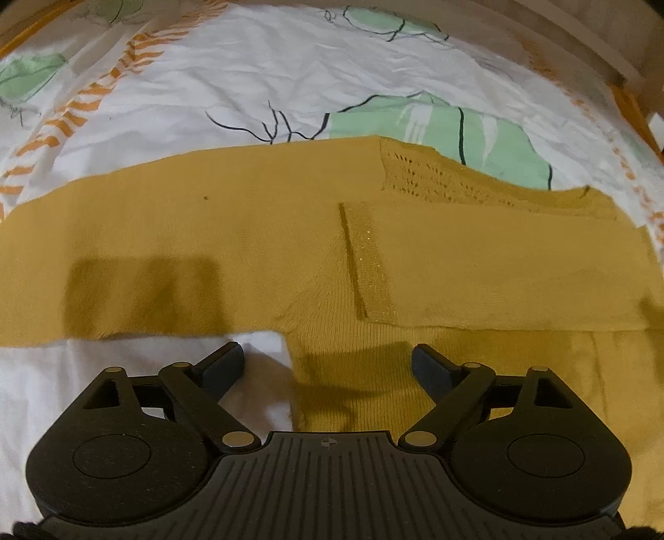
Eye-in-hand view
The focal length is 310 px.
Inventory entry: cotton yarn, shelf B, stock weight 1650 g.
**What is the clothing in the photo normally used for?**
It is worn on the upper body to keep a person warm.

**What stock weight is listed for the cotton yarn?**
The listed stock weight is 1650 g.

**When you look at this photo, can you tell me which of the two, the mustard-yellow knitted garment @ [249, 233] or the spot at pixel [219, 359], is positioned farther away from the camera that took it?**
the mustard-yellow knitted garment @ [249, 233]

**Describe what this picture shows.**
A mustard-yellow knit sweater with one sleeve folded across it lies on a white patterned sheet, with a black two-fingered gripper in the foreground.

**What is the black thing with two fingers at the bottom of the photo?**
A gripper

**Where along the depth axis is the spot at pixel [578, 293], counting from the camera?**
around 6.7 inches

